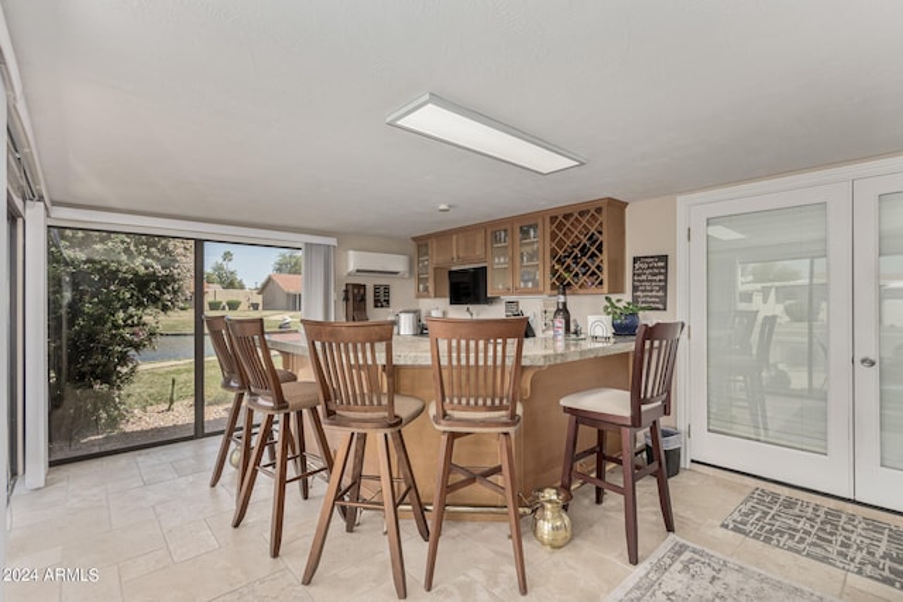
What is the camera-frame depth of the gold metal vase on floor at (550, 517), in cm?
226.4
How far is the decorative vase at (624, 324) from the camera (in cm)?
360.7
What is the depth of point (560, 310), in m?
3.167
